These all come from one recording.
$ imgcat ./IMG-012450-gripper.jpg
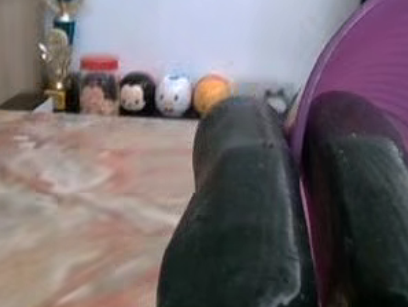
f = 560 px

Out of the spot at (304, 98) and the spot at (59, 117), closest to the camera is the spot at (304, 98).
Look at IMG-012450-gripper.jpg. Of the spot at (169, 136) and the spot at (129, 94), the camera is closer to the spot at (169, 136).
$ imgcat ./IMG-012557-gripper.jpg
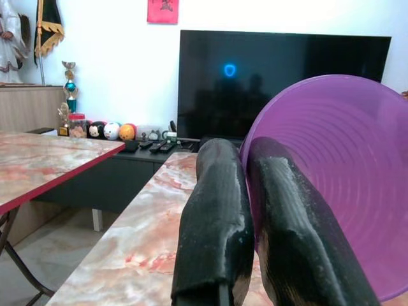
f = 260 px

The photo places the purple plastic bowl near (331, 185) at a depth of 137 millimetres.
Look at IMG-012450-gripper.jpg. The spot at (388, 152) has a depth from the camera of 70 millimetres.
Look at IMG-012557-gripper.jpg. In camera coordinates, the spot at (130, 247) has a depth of 401 millimetres.
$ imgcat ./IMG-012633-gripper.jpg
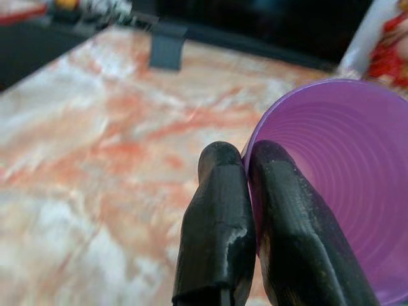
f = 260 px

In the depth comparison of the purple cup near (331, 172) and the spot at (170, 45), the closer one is the purple cup near (331, 172).
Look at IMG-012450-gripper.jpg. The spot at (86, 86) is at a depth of 1461 millimetres.
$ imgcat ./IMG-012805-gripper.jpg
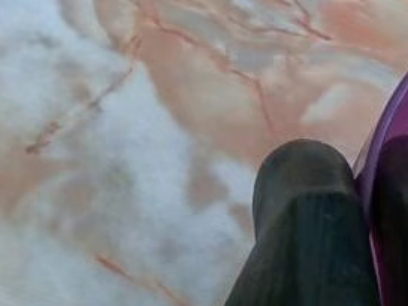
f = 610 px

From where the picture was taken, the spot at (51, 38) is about 215 millimetres away.
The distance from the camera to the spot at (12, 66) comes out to 209 millimetres.
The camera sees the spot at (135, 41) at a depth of 216 millimetres.
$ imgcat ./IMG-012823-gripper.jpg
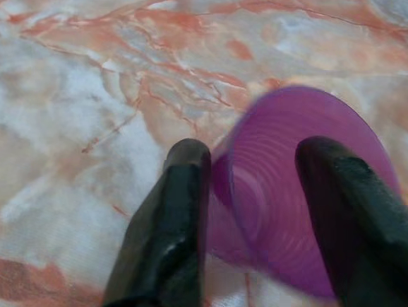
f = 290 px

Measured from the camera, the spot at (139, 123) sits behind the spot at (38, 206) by 38 millimetres.
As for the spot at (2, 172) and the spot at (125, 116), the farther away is the spot at (125, 116).
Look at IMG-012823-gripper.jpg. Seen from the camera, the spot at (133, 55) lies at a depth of 230 millimetres.
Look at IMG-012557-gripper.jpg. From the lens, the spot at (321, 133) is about 131 millimetres away.
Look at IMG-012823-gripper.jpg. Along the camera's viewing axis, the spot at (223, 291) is 160 millimetres out.
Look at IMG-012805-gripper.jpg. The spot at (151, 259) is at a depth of 177 millimetres.
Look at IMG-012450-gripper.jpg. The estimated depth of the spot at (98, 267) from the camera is 465 millimetres.
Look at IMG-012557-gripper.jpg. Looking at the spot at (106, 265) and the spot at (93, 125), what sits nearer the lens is the spot at (106, 265).
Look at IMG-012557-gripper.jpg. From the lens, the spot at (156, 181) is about 664 millimetres away.
